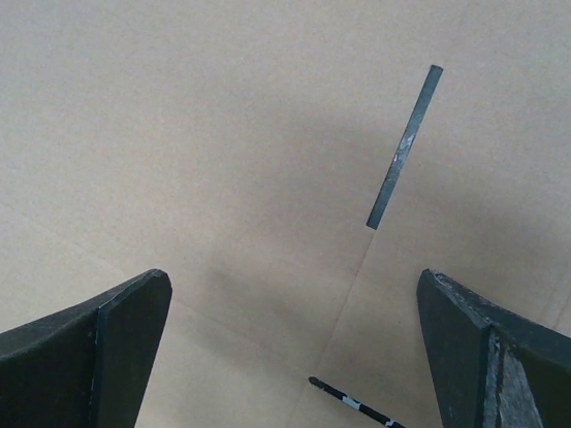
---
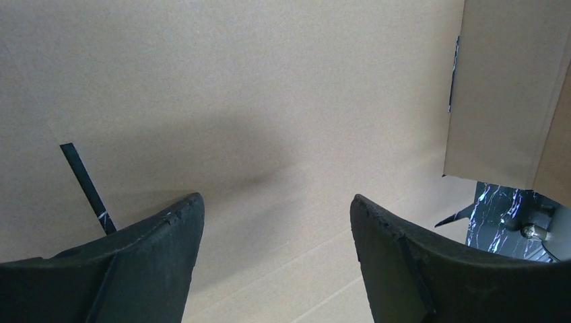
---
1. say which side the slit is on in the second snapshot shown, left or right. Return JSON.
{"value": "left"}
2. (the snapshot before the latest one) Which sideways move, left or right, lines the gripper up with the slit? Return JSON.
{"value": "right"}
